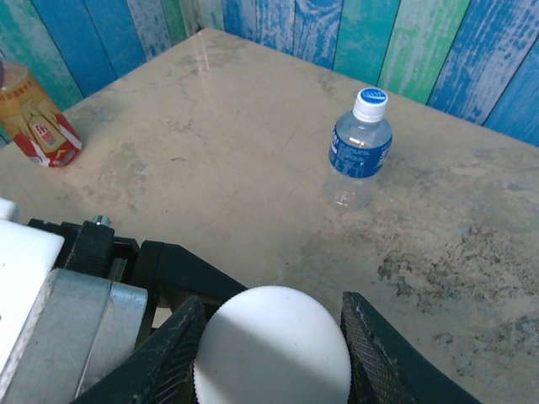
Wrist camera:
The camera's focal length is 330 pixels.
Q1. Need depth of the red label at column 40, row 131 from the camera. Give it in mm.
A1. 445 mm, roughly.

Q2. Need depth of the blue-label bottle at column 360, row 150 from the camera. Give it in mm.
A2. 339 mm, roughly.

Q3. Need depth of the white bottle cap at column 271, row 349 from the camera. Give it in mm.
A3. 81 mm, roughly.

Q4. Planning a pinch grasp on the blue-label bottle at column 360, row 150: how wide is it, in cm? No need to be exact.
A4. About 6 cm, judging by the image.

